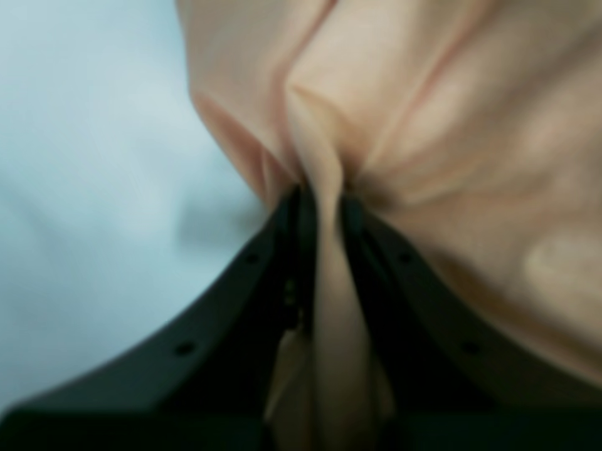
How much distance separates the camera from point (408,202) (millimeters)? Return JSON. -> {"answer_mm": 118}
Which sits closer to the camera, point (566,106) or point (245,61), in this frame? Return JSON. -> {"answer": "point (566,106)"}
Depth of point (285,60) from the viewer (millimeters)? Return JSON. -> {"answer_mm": 121}
